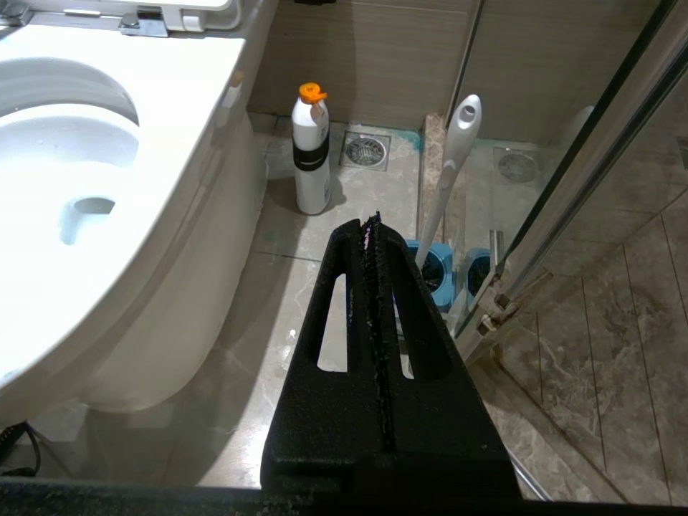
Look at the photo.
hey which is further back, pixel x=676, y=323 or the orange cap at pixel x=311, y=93 pixel x=676, y=323
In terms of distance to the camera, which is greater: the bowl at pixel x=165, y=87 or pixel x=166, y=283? pixel x=166, y=283
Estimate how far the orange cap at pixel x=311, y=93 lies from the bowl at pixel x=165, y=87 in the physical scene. 24.1 cm
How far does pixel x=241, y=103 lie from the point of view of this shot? 51.3 cm
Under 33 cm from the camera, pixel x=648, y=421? no
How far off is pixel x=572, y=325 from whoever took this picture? 77.8 cm
